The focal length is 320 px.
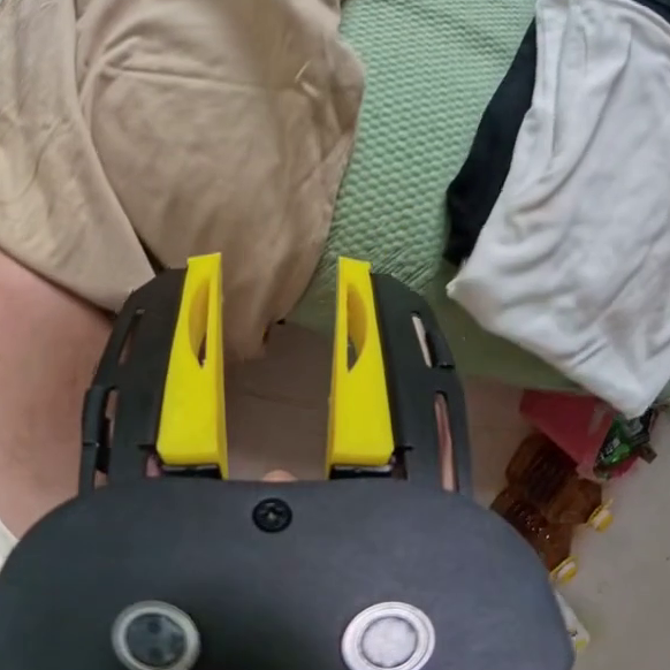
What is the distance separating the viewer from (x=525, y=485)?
763 mm

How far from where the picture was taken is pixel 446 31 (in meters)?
0.154

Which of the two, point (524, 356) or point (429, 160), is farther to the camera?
point (524, 356)

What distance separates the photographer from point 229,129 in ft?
0.500

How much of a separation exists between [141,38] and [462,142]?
23.5cm

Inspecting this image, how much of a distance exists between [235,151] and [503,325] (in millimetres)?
177

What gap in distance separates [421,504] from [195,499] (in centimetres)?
4.0

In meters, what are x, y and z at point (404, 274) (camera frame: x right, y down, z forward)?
(0.044, -0.037, 0.199)

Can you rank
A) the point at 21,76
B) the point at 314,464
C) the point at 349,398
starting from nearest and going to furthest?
1. the point at 349,398
2. the point at 21,76
3. the point at 314,464

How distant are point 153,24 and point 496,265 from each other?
272mm

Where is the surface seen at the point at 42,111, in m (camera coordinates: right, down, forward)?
(-0.212, -0.154, 0.128)

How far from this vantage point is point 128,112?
0.141 metres

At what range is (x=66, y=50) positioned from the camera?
0.118 metres

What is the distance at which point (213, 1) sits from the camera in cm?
12.9

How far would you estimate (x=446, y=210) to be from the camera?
183 mm

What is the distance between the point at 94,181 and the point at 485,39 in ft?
0.980

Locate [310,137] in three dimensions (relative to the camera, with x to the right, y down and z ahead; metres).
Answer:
(-0.011, -0.111, 0.158)

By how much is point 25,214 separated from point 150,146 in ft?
0.335

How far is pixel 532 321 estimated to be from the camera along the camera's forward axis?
162 mm

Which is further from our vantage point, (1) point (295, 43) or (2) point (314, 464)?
(2) point (314, 464)

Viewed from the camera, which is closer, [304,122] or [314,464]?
[304,122]

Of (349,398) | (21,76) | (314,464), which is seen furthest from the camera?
(314,464)

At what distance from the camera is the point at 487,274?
0.493ft
